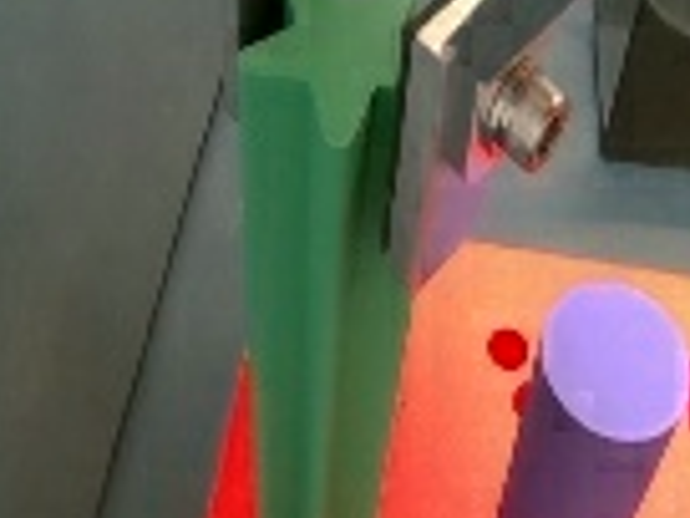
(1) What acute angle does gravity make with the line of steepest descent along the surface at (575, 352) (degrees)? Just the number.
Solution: 89
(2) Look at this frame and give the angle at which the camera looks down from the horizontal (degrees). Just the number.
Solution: 48
